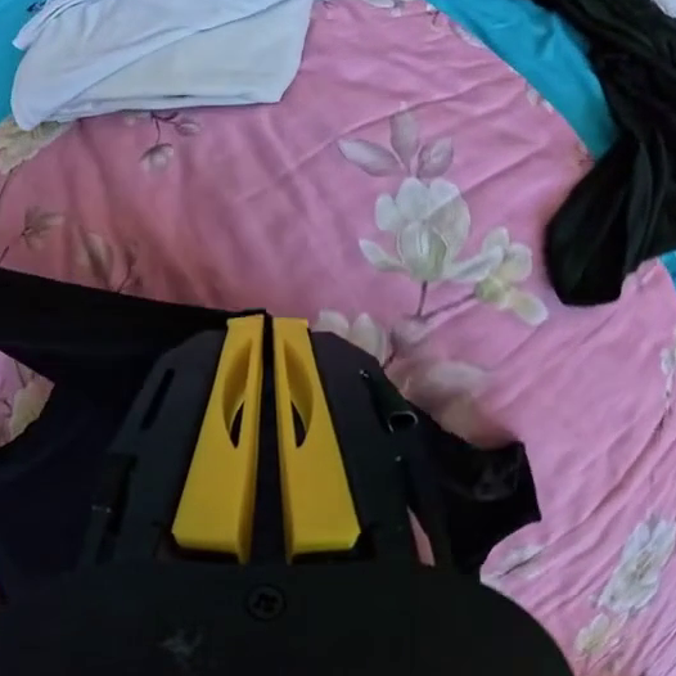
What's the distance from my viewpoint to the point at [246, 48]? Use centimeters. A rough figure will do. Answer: ~25 cm
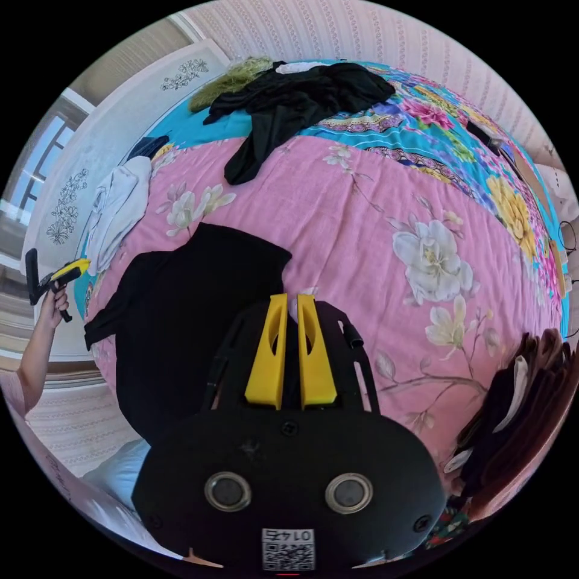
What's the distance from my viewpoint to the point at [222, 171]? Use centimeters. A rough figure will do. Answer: ~25 cm
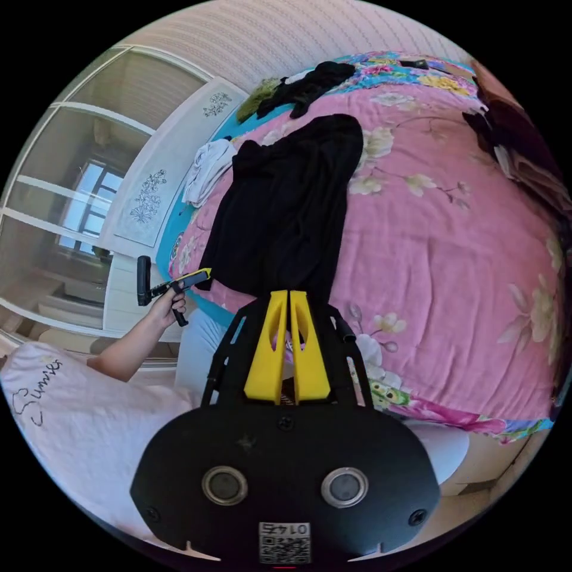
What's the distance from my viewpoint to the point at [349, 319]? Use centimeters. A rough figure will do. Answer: ~23 cm
